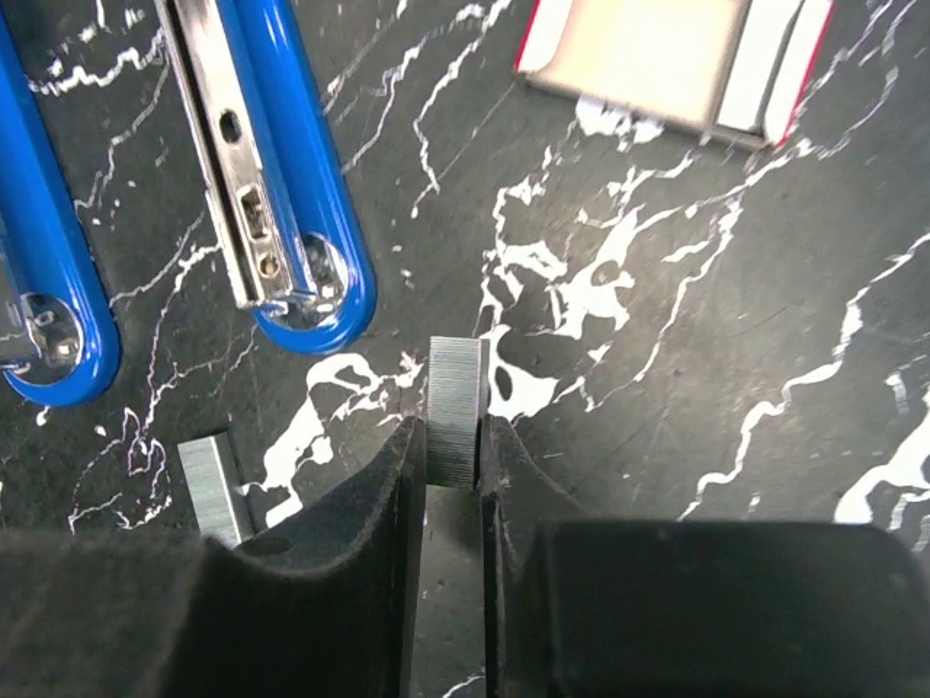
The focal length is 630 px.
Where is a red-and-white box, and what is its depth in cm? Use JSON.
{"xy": [661, 58], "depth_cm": 17.2}
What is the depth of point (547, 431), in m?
0.185
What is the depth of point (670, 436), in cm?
18.1
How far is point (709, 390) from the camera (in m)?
0.179
